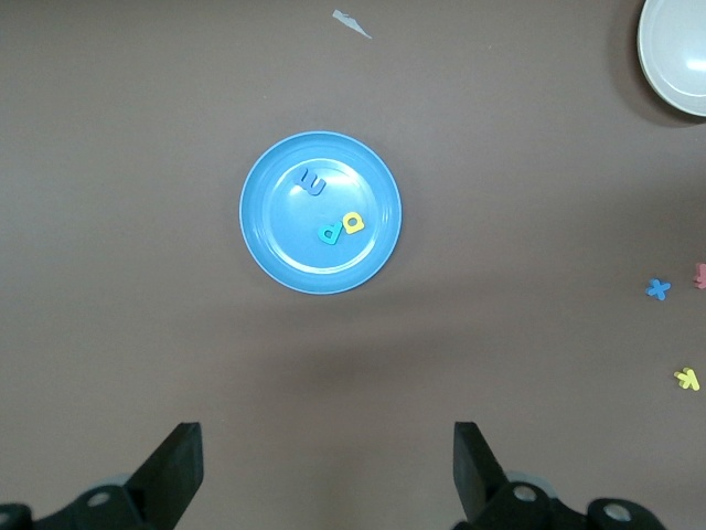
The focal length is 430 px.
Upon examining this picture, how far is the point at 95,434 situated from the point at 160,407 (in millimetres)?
101

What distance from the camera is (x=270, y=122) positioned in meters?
0.529

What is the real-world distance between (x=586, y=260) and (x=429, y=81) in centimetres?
30.6

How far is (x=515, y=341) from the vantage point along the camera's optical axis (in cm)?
57.1

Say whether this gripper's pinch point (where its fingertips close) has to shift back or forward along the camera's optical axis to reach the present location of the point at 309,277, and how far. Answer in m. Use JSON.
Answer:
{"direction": "forward", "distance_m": 0.383}

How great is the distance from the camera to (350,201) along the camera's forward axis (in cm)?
54.0

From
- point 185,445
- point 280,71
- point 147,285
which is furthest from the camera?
point 147,285

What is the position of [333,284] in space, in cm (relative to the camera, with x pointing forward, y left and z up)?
(54.4, 2.9, -1.8)

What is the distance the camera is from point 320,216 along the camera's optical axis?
0.542 metres

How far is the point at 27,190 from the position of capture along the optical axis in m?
0.539

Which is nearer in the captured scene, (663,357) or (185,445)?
(185,445)

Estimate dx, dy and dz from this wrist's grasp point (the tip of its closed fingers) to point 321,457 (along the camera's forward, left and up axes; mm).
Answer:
(429, 38, -199)

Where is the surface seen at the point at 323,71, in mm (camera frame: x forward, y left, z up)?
(521, 40, 243)

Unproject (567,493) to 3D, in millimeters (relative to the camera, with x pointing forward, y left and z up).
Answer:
(603, -300, -317)

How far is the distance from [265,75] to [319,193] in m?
0.157

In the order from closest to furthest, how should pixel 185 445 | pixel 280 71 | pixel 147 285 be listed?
1. pixel 185 445
2. pixel 280 71
3. pixel 147 285

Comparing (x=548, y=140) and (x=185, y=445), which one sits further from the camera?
(x=548, y=140)

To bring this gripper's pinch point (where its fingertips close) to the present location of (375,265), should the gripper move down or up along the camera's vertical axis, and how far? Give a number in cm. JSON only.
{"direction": "up", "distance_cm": 6.8}

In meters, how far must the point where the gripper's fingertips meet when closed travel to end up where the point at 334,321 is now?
0.402

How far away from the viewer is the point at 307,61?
0.519 m

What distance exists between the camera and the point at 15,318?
0.562 m

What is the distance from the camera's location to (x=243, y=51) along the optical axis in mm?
517

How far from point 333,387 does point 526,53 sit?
0.490 m

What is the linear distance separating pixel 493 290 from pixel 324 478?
34.9cm

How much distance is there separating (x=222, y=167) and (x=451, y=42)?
1.055 feet

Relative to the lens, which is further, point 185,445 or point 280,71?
point 280,71

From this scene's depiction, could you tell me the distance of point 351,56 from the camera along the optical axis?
1.703 feet
